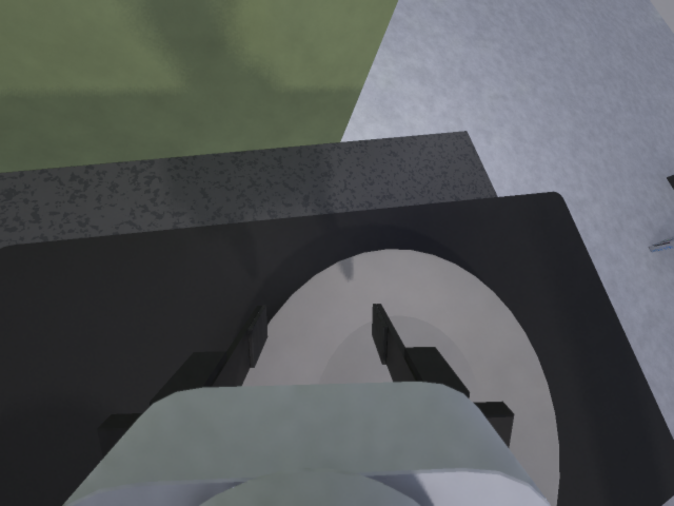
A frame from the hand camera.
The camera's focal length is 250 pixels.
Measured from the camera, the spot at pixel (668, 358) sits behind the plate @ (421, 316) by 106 cm.
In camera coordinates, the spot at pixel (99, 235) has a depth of 18 cm.
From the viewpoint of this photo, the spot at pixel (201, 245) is 20 cm away.
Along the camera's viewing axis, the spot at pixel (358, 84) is 53 cm out.
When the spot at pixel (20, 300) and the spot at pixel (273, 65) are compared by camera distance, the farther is the spot at pixel (273, 65).
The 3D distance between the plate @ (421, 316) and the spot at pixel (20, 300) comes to 29 cm.
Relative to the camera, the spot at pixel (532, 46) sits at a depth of 179 cm.
